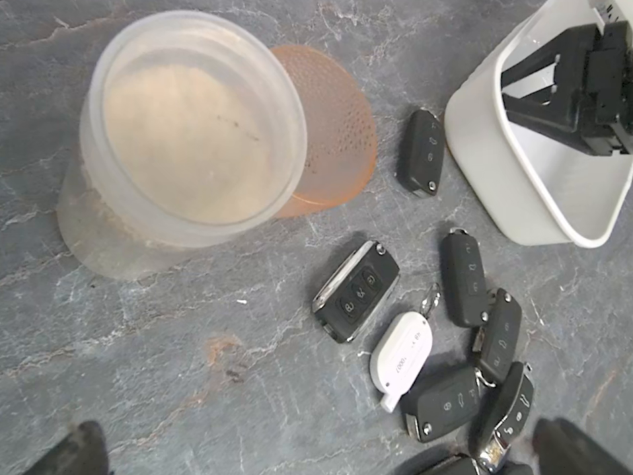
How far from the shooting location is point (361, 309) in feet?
0.90

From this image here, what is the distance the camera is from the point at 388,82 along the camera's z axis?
0.35m

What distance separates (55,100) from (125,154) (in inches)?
5.41

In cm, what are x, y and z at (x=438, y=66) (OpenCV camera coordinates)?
(10.9, -14.3, 38.7)

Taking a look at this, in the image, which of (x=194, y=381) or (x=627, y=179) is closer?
(x=194, y=381)

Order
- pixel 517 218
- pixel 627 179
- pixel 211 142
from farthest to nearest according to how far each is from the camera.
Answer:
pixel 627 179 → pixel 517 218 → pixel 211 142

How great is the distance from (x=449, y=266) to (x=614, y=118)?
5.59 inches

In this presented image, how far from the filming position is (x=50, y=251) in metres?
0.21

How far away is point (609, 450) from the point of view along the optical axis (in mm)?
426

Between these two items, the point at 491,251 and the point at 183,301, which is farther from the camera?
the point at 491,251

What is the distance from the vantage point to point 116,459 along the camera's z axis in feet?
0.70

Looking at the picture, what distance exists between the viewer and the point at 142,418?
223 millimetres

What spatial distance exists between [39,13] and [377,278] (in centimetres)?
23.1

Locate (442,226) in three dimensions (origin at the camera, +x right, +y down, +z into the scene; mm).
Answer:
(99, -10, 356)

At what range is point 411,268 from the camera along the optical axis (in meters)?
0.33

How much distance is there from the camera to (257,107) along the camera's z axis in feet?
0.45

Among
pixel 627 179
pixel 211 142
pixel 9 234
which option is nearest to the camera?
pixel 211 142

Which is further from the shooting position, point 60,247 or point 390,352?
point 390,352

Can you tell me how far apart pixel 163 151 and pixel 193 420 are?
156mm

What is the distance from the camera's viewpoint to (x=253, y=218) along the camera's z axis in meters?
0.13

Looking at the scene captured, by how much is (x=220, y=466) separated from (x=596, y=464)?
19.7cm

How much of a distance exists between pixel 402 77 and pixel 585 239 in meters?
0.18

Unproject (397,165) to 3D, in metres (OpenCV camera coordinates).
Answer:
(0.062, -0.052, 0.340)
